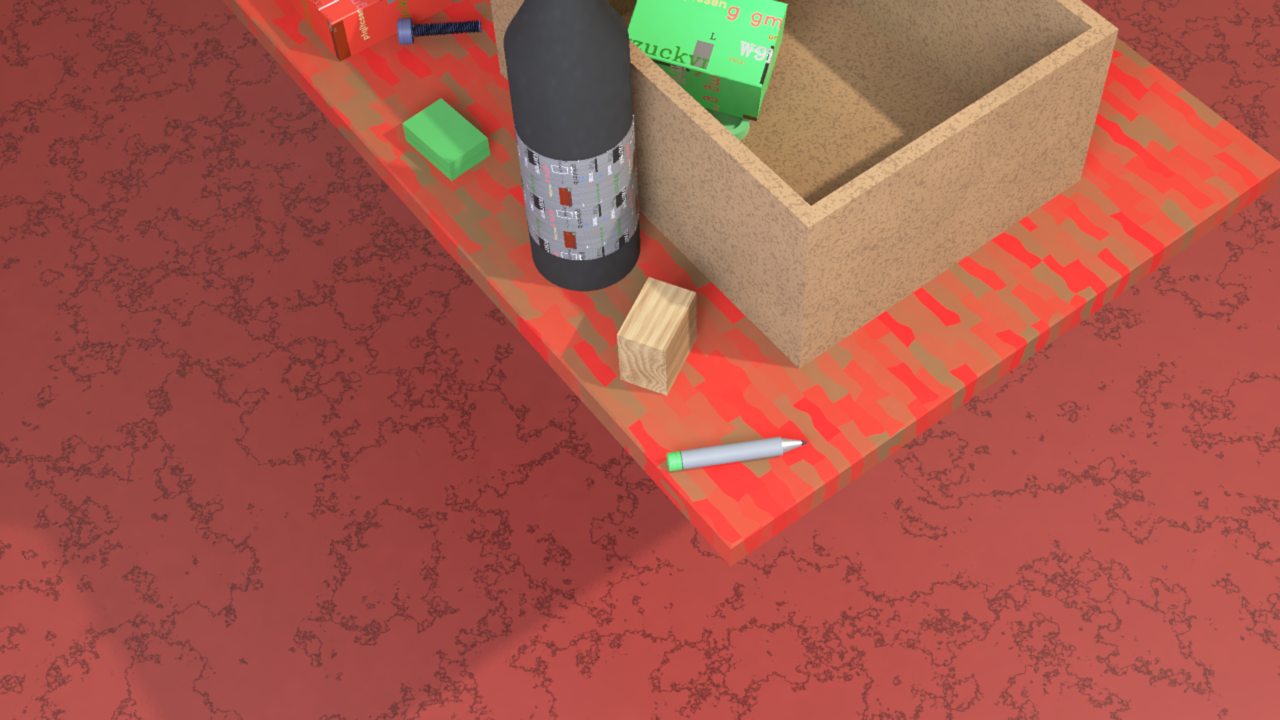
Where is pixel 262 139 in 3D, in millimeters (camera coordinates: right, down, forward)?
(-502, -293, 2377)

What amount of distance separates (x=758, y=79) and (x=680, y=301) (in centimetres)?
22.0

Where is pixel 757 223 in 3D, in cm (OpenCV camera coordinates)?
(8.5, -9.8, 128.9)

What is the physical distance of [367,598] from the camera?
1979 millimetres

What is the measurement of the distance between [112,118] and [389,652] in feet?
2.98

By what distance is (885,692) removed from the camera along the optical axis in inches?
74.53

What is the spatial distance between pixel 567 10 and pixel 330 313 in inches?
42.34

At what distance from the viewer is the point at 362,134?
1.52 m

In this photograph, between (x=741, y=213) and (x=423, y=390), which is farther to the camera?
(x=423, y=390)

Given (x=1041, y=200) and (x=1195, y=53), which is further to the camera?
(x=1195, y=53)

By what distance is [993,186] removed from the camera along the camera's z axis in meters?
1.37

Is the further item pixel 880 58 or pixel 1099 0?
pixel 1099 0

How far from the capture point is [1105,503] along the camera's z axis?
79.33 inches

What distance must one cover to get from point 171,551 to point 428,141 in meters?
0.76

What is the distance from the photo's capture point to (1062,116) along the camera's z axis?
136.1 cm

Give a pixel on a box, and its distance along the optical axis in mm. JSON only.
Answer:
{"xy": [713, 48], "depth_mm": 1446}

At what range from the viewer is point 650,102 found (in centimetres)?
132.9

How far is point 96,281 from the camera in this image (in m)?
2.25
